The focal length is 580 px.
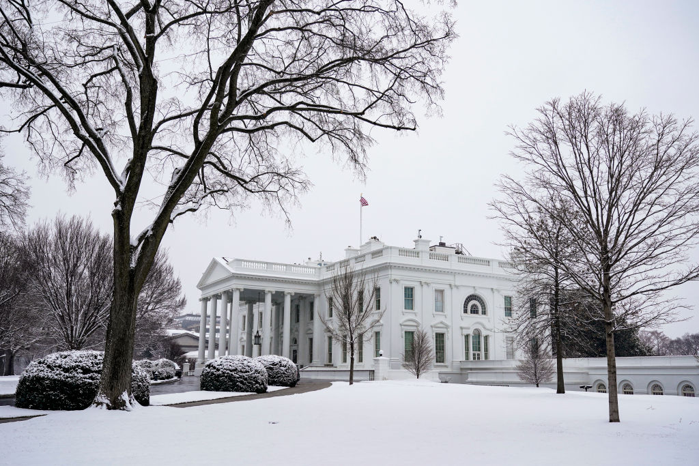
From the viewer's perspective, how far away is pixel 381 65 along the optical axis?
13.2 m

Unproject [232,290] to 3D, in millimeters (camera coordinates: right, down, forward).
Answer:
(-10527, 5218, 52250)

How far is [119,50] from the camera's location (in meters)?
14.8

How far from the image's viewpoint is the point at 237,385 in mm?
22422

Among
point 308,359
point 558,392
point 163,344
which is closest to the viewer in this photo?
point 558,392

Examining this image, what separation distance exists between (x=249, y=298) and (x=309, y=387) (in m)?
31.6

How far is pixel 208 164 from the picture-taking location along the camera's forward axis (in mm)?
15383

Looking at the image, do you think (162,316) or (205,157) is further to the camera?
(162,316)

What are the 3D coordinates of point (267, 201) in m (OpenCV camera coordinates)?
(-2.23, -0.86, 15.90)

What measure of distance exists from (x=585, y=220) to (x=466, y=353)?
109 ft

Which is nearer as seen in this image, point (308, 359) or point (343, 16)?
point (343, 16)

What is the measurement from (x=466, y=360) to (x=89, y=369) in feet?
113

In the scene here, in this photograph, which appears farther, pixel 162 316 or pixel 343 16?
pixel 162 316

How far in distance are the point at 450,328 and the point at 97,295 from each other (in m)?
26.4

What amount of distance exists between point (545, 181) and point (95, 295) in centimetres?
2428

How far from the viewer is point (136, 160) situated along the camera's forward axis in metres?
13.3

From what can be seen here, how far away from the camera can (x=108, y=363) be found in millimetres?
12211

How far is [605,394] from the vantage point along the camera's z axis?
23.5m

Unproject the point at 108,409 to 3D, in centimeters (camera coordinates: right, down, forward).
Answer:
(-490, 360, 1184)

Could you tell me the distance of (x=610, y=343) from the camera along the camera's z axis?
519 inches

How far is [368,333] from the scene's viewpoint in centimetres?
4559

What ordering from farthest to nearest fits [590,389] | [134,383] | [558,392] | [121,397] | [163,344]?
[163,344]
[590,389]
[558,392]
[134,383]
[121,397]

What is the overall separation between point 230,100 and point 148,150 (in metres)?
2.47
